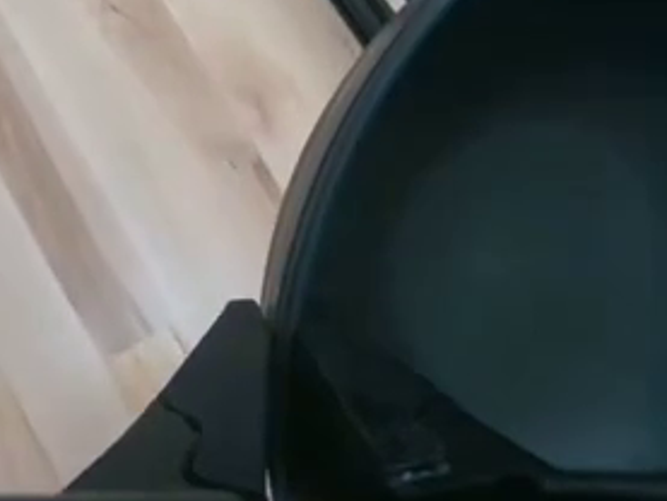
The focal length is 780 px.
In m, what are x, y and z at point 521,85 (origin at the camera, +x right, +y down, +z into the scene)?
(0.031, -0.029, 0.140)

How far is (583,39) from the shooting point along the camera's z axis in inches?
5.51

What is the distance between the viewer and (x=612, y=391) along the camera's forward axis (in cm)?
16.2

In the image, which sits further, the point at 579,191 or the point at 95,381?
the point at 95,381

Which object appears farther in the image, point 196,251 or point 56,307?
point 196,251

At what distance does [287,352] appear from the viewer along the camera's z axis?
0.296 feet

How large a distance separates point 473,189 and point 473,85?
0.062 ft

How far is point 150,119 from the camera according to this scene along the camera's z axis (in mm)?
419

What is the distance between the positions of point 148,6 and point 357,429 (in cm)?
41.3

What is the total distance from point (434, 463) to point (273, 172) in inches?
14.87

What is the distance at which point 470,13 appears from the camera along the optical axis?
0.125 meters

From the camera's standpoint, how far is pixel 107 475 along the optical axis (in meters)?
0.059

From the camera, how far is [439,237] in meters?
0.143

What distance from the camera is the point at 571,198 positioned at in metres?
0.152

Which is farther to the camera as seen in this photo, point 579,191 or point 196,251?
point 196,251

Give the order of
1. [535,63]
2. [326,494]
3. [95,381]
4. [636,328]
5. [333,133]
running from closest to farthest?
1. [326,494]
2. [333,133]
3. [535,63]
4. [636,328]
5. [95,381]

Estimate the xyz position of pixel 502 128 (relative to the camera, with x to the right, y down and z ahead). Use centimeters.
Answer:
(2.9, -2.1, 14.3)

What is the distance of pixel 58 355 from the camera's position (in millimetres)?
372

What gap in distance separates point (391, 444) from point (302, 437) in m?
0.020

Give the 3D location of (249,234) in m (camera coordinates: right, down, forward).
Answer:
(-0.047, -0.009, 0.422)

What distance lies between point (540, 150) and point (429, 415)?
84 mm

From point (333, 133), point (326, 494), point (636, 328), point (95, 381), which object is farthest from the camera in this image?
point (95, 381)

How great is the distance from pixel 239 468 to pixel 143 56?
1.310ft
